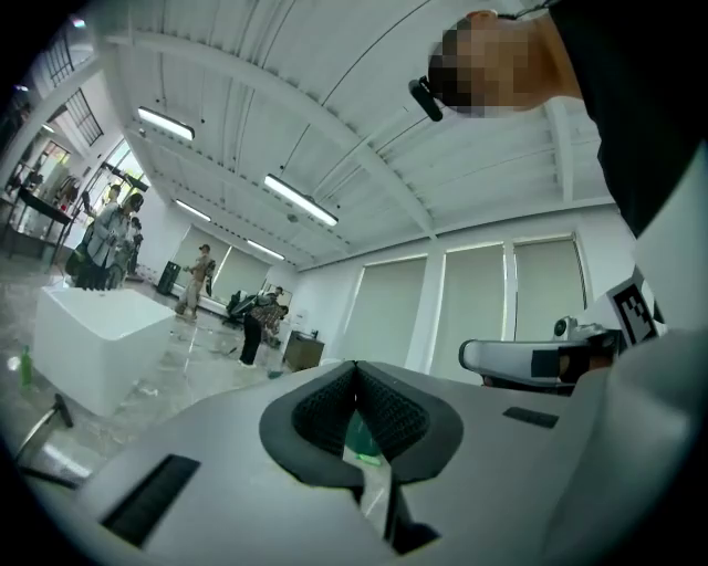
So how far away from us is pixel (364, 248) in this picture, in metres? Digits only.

3.390

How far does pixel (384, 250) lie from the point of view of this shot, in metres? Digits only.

3.198

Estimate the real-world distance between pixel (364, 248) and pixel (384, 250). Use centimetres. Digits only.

43.0

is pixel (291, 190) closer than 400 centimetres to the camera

yes

